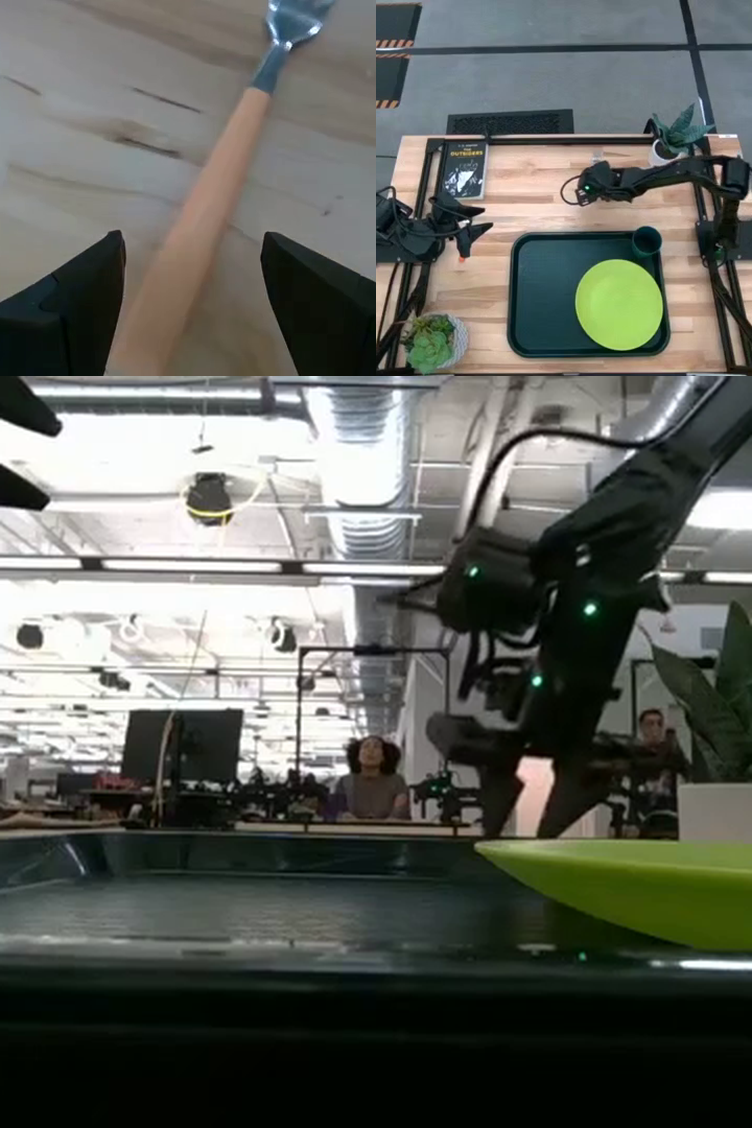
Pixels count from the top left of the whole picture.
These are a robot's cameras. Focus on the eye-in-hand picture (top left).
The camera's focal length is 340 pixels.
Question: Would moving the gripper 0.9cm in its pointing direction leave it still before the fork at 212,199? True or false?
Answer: True

